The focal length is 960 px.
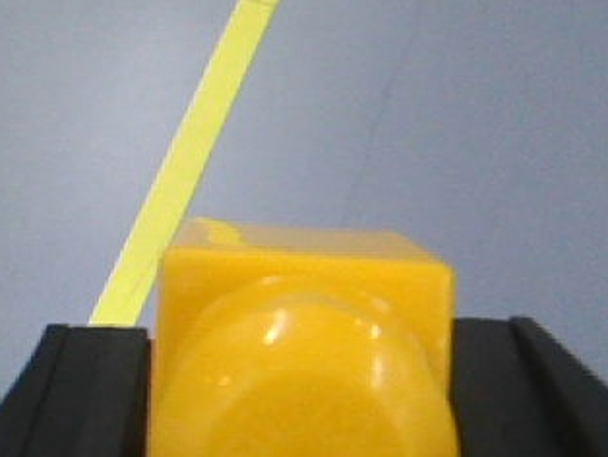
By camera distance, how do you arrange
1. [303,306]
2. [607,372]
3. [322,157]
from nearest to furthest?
[303,306] → [607,372] → [322,157]

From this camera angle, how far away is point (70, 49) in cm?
137.0

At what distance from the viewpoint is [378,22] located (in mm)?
1383

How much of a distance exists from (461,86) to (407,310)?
1.261m

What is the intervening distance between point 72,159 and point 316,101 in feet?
1.128

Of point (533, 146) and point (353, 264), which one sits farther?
point (533, 146)

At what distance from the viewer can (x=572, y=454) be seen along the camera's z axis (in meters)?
0.102

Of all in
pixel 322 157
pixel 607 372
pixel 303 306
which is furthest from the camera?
pixel 322 157

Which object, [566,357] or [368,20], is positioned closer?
[566,357]

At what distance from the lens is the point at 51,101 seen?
4.367ft

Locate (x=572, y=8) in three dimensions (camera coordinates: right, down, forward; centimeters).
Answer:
(39.2, -32.2, 139.0)

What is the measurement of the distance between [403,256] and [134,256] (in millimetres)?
1135

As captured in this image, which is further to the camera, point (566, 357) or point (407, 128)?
point (407, 128)

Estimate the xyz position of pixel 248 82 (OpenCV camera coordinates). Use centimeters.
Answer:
(-7.8, -20.7, 134.0)

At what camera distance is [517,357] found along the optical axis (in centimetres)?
11.7

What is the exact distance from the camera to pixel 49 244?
1.237 m

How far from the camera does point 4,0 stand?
55.51 inches

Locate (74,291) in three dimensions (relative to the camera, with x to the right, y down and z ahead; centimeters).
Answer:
(-28.7, 7.8, 120.8)

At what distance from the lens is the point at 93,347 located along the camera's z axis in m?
0.117

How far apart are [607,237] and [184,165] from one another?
1.826 ft

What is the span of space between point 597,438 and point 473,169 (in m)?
1.204

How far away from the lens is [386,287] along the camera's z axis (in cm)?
11.1
